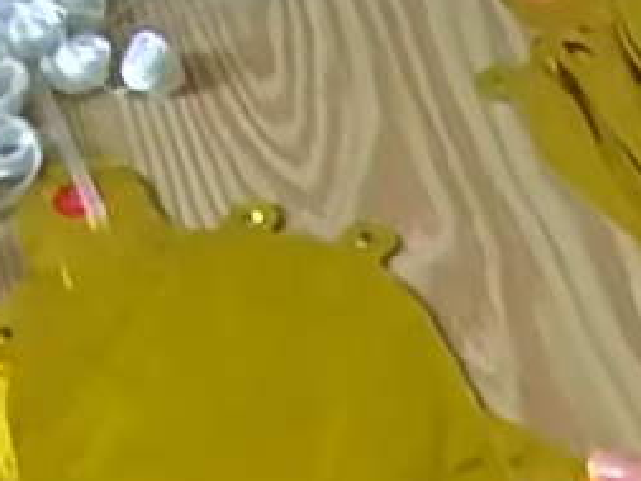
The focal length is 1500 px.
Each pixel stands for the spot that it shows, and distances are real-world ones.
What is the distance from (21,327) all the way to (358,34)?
0.165 metres

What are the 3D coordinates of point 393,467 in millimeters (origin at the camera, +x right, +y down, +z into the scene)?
(19, 59, 398)

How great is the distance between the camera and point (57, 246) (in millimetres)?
454

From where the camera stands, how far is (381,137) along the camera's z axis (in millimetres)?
484

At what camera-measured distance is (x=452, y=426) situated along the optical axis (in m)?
0.405

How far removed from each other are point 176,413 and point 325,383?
0.138 ft

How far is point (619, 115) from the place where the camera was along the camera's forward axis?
488 millimetres

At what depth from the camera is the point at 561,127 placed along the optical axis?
0.484 metres

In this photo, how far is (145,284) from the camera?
17.39 inches

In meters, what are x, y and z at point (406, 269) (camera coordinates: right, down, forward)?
(0.025, 0.009, 0.445)

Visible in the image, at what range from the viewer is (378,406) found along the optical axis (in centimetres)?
41.1

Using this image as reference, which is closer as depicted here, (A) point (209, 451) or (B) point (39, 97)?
(A) point (209, 451)

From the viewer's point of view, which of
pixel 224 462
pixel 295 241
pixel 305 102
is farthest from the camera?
pixel 305 102

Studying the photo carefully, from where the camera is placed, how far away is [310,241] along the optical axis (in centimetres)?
45.1

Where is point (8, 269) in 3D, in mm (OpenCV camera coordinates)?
(-94, 9, 448)

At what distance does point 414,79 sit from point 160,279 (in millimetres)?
119

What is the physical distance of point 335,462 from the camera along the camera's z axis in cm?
40.0

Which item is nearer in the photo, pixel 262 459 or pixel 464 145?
pixel 262 459

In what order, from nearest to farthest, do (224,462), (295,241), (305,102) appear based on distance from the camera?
(224,462)
(295,241)
(305,102)

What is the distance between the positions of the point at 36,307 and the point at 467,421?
12.9cm

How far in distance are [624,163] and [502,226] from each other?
46 millimetres

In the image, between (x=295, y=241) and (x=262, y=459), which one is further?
(x=295, y=241)

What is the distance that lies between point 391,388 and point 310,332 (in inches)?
1.16
